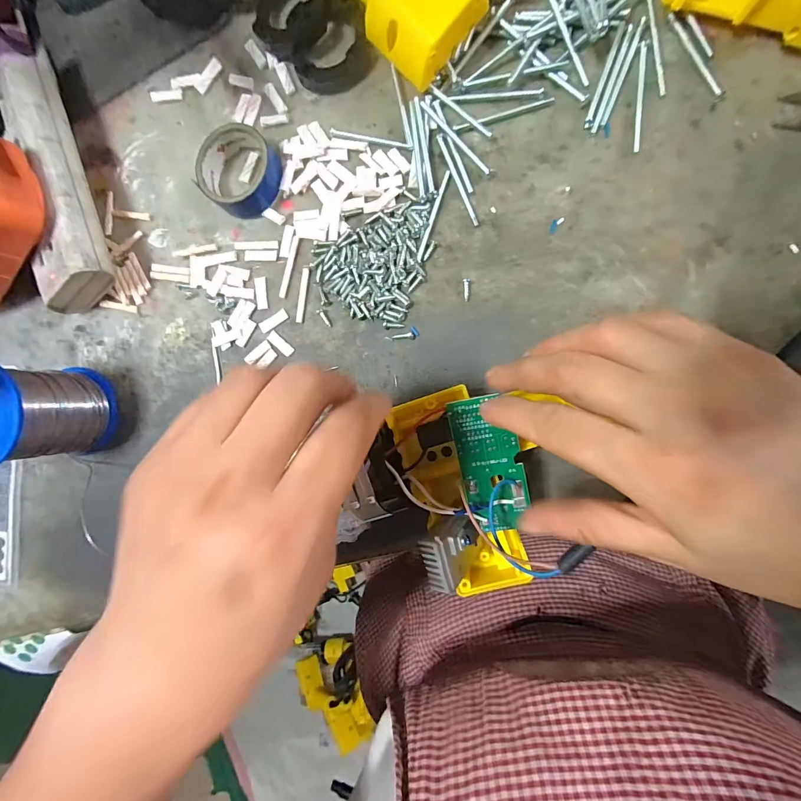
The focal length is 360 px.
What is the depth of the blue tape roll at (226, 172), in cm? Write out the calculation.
Edges: (238, 122), (238, 218)
Real span ≈ 6.4 cm
Span in the image = 218 − 122 = 96 px
Depth = focal length × real span ÷ span in the image = 360 × 6.4 ÷ 96 = 24.0 cm
